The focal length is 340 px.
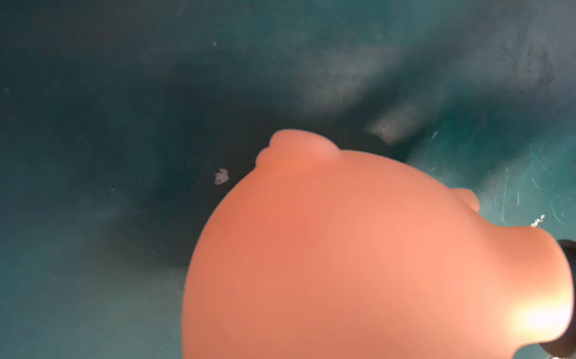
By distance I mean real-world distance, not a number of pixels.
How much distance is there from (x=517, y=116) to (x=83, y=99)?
19.4cm

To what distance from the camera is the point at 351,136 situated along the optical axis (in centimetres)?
15.1

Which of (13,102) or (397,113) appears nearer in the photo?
(13,102)

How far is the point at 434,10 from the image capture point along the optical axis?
0.137 meters

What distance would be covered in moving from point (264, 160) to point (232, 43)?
0.141 ft

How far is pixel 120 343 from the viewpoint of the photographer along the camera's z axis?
0.166 m

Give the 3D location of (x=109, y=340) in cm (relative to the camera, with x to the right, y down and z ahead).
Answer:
(-7.7, 6.6, 16.4)

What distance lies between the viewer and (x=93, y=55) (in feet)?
0.407

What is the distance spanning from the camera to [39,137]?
0.428ft

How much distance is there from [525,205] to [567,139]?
0.139 feet

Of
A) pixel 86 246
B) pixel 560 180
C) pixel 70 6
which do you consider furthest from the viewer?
pixel 560 180

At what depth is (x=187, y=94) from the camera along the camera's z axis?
13.3cm

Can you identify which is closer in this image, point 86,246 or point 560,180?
point 86,246

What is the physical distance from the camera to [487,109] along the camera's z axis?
0.521ft

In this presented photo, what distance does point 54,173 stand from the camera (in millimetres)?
135

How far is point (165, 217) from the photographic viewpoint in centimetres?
14.9

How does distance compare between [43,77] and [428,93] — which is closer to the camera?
[43,77]

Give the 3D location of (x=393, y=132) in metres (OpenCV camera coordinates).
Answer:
(0.050, -0.021, 0.154)

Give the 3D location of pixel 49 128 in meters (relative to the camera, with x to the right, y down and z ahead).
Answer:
(-0.081, -0.017, 0.130)

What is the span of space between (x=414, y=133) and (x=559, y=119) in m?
0.091

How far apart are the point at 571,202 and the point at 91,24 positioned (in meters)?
0.260

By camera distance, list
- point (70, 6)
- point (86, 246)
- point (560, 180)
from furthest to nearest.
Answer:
1. point (560, 180)
2. point (86, 246)
3. point (70, 6)

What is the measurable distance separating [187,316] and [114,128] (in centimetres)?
6.8
